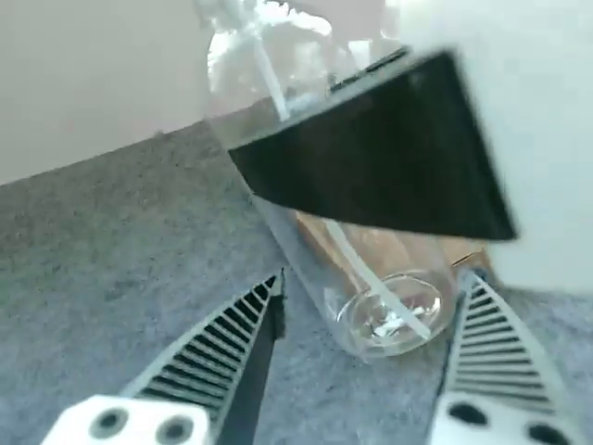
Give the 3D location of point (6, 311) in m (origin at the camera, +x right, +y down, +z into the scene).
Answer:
(-0.229, 0.070, 0.330)

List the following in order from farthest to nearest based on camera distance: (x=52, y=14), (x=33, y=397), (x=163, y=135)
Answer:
(x=163, y=135) → (x=52, y=14) → (x=33, y=397)

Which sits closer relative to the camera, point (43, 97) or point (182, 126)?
point (43, 97)

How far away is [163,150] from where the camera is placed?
1.456ft

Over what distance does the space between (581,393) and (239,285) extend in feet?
0.708

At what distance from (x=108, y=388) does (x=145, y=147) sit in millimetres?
265

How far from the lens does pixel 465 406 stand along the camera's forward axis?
0.074m

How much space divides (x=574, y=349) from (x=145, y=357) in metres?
0.262

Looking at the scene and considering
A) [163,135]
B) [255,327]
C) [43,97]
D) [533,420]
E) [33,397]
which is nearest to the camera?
[533,420]

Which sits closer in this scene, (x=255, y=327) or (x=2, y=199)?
(x=255, y=327)

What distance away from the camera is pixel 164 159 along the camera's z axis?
17.00 inches

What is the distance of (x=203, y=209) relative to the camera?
0.370 meters

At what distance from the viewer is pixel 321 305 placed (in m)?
0.282

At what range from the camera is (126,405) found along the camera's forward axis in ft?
0.248

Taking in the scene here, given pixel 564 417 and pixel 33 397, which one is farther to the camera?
pixel 33 397

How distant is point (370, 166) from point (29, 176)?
0.489 m

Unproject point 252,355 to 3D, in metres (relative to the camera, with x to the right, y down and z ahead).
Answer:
(-0.011, 0.032, 0.102)

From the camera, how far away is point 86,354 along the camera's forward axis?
0.291 m

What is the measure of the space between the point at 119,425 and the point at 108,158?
0.430 metres

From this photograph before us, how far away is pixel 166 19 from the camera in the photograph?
15.45 inches

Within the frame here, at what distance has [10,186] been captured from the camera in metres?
0.448

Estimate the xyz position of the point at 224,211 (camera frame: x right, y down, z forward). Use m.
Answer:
(-0.062, -0.010, 0.363)

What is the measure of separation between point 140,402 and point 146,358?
0.731 ft
